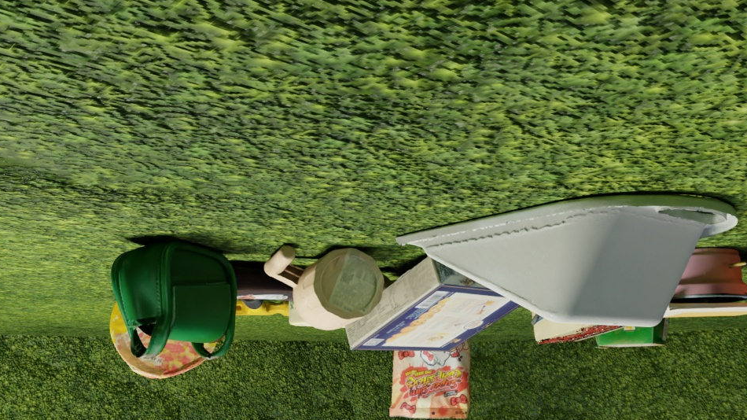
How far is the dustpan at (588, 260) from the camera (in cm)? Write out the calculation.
Endpoints: (407, 234), (713, 234)
True size: about 29.0 cm
Size in the image = 713 - 407 = 306 px
Focal length: about 720 px
Depth = focal length * true size / size in the image = 720 * 29.0 / 306 = 68.2 cm
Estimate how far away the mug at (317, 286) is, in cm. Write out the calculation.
Endpoints: (264, 271), (382, 272)
True size: about 13.2 cm
Size in the image = sqrt((382 - 264)^2 + (272 - 271)^2) = 118 px
Depth = focal length * true size / size in the image = 720 * 13.2 / 118 = 80.5 cm
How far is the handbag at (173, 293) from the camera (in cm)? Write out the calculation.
Endpoints: (113, 292), (236, 292)
True size: about 12.8 cm
Size in the image = 236 - 113 = 123 px
Depth = focal length * true size / size in the image = 720 * 12.8 / 123 = 74.9 cm
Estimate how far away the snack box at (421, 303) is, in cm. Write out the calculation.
Endpoints: (345, 330), (517, 305)
True size: about 22.2 cm
Size in the image = sqrt((517 - 345)^2 + (330 - 305)^2) = 174 px
Depth = focal length * true size / size in the image = 720 * 22.2 / 174 = 91.9 cm
